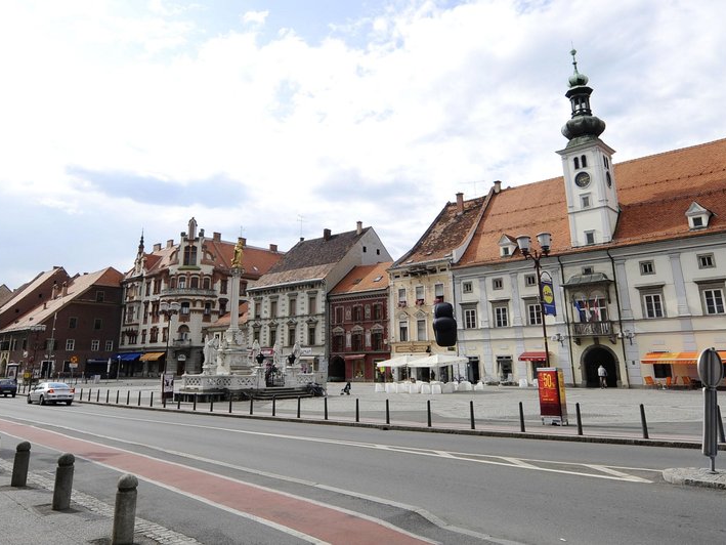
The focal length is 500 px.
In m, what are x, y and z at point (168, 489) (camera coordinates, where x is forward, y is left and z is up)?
(8.19, 3.21, -3.57)

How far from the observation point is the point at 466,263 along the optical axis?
146 ft

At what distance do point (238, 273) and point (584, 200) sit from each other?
27.5 meters

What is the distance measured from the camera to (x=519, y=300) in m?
41.2

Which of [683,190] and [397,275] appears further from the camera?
[397,275]

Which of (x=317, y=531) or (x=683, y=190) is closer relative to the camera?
(x=317, y=531)

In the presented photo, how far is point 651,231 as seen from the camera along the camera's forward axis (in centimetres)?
3728

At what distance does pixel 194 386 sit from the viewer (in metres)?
30.7

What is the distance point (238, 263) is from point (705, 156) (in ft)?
120

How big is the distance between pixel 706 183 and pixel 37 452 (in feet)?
140

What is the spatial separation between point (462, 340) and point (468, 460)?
1338 inches

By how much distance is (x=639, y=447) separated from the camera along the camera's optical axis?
479 inches

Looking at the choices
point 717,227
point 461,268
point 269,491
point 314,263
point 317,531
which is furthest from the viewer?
point 314,263

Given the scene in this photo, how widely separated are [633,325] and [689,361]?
4240 millimetres

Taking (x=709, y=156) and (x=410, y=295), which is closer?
(x=709, y=156)

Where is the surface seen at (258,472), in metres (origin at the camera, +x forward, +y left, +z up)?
(9.42, 1.97, -3.77)

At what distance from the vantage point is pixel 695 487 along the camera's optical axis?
785 centimetres

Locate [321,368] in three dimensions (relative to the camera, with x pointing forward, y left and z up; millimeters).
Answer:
(53372, 4481, -10181)

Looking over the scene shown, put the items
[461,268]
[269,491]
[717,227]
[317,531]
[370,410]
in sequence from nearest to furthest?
[317,531]
[269,491]
[370,410]
[717,227]
[461,268]

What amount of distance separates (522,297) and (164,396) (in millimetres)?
27730

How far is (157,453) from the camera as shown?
1187 centimetres

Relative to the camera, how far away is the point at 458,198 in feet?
174

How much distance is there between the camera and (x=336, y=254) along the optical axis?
5946 cm
